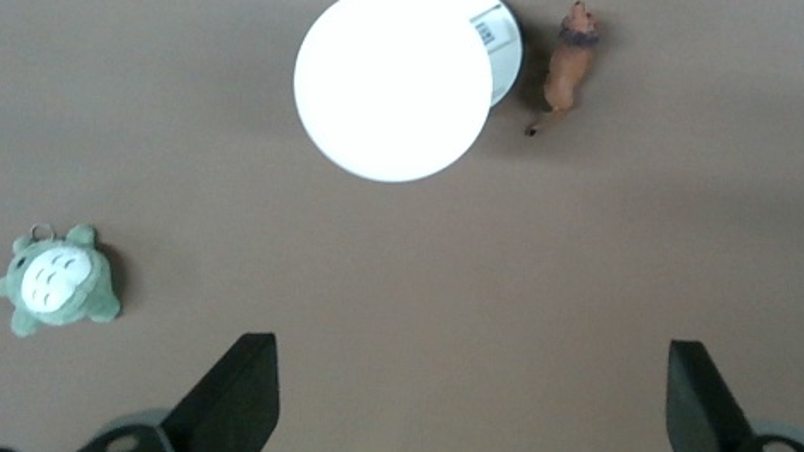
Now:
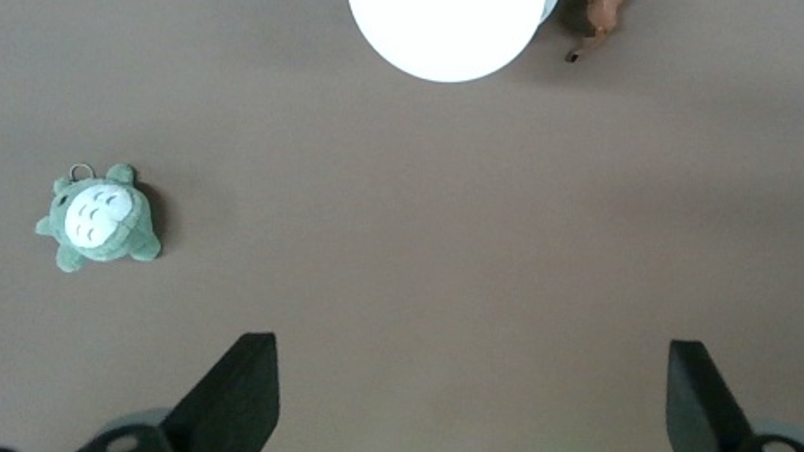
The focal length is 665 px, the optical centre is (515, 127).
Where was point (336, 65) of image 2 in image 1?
[299, 133]
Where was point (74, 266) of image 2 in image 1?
[29, 330]
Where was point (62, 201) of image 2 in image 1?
[20, 262]
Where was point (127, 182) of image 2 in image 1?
[87, 243]
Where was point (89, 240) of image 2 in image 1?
[45, 305]
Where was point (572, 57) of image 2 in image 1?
[530, 131]
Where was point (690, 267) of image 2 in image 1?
[645, 337]
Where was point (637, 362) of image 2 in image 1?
[593, 429]
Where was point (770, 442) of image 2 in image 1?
on the gripper
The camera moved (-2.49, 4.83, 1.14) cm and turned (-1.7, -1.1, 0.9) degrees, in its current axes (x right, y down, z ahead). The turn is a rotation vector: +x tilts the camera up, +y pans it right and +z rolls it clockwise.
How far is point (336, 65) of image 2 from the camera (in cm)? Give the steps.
Same point in image 1: (299, 133)
Lens distortion: small
Corrected for the turn = (299, 133) rotated by (1.7, 1.1, -0.9) degrees = (313, 117)
Parallax in y = 117 − 65 = 52 px
Pixels from centre = 117 − 127 = -10 px
Depth = (focal length × move down − pixels from centre × move ahead) / parallax = (665 × 4.83 − (-10) × 1.14) / 52 = (3211.95 − (-11.4)) / 52 = 3223.35 / 52 = 62.0 cm
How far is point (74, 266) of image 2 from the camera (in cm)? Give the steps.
Same point in image 1: (29, 330)
Lens distortion: small
Corrected for the turn = (29, 330) rotated by (1.7, 1.1, -0.9) degrees = (55, 313)
Parallax in y = 313 − 266 = 47 px
Pixels from centre = 313 − 127 = 186 px
Depth = (focal length × move down − pixels from centre × move ahead) / parallax = (665 × 4.83 − 186 × 1.14) / 47 = (3211.95 − 212.04) / 47 = 2999.91 / 47 = 63.8 cm
